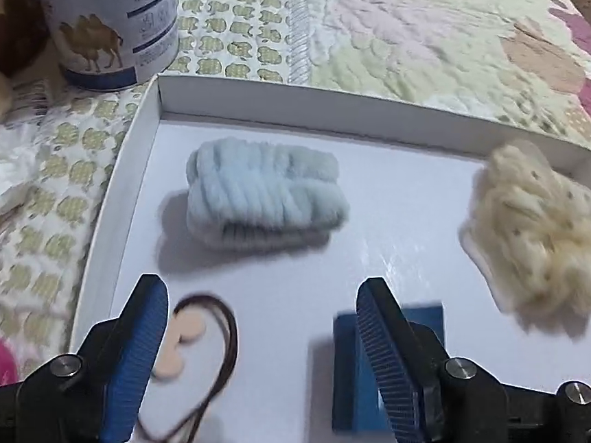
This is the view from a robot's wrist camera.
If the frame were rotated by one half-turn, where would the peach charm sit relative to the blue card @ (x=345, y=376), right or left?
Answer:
Right.
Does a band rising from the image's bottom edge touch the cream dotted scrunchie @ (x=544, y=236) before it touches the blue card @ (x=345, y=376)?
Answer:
No.
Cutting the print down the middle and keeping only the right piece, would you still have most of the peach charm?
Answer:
No.
